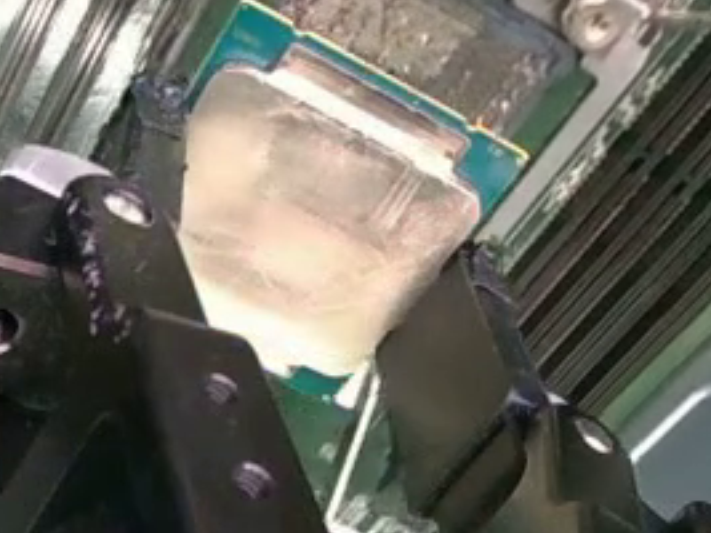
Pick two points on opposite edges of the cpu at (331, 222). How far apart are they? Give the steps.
Actual size ~ 4.1 cm
Endpoints: (184, 133), (428, 280)
Size in the image = sqrt((428 - 184)**2 + (280 - 133)**2) = 285 px
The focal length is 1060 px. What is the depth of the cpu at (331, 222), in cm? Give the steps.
Depth = focal length * actual size / size in the image = 1060 * 4.1 / 285 = 15.2 cm
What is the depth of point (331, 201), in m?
0.145
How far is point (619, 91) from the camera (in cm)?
18.3
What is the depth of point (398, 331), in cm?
15.6
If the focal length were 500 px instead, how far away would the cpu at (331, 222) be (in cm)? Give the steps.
Depth = focal length * actual size / size in the image = 500 * 4.1 / 285 = 7.2 cm
